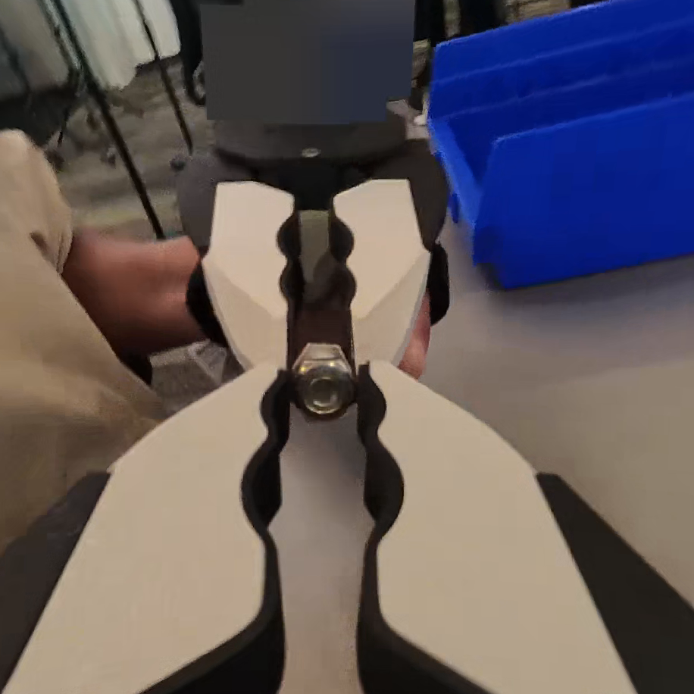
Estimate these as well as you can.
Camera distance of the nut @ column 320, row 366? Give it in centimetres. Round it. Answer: 14cm
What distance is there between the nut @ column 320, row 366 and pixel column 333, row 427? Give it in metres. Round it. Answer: 0.20m
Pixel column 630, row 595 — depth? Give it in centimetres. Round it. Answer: 7cm
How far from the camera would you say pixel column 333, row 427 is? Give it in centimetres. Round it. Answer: 33cm
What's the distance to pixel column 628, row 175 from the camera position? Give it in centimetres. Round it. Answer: 35cm
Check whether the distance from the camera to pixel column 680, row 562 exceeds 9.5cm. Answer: yes
